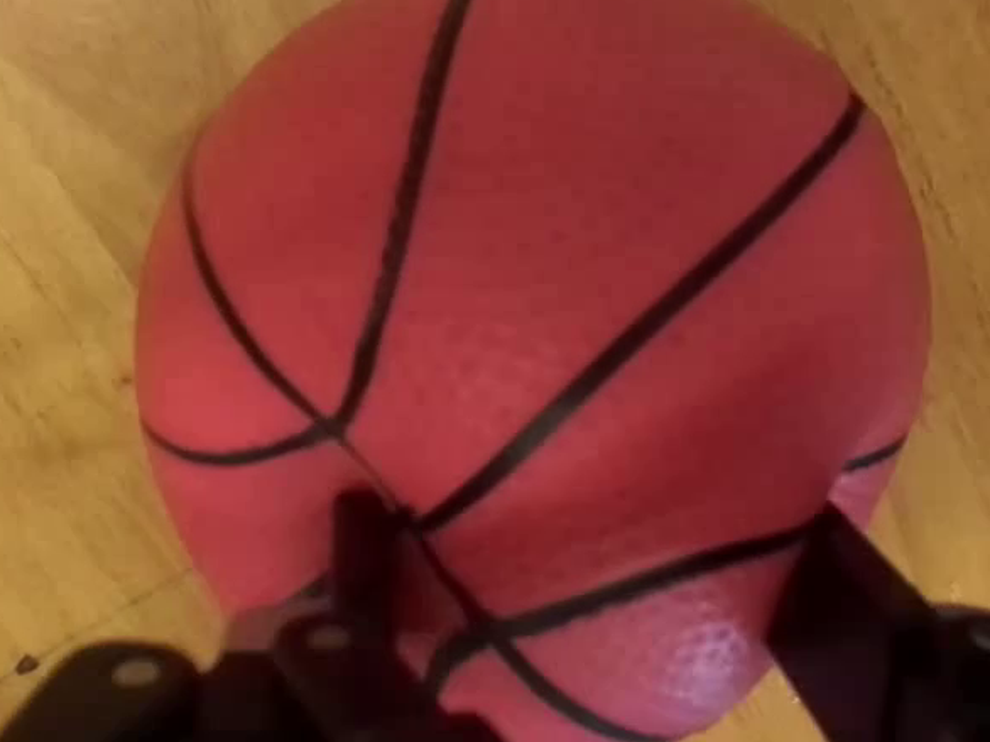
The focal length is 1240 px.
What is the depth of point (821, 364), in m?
0.15
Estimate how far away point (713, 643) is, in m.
0.15
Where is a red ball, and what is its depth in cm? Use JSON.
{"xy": [531, 293], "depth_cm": 14.0}
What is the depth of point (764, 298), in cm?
14.2
